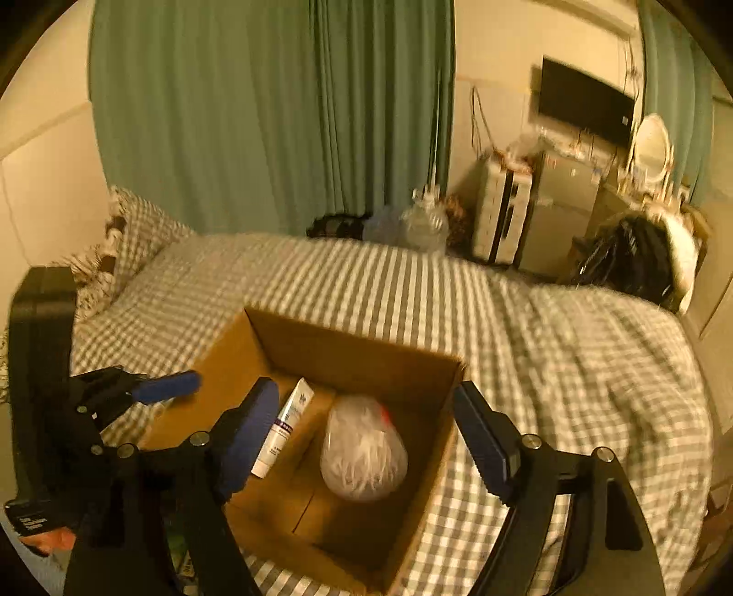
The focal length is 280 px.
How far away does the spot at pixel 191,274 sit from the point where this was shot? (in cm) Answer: Roughly 50.1 cm
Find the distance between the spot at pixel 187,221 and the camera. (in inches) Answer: Roughly 35.9 in
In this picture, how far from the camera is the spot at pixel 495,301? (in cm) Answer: Roughly 41.7 cm
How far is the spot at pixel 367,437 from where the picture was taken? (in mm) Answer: Roughly 216 mm
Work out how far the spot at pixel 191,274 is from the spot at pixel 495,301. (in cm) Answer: Roughly 57.5 cm
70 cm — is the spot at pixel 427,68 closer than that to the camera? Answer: No
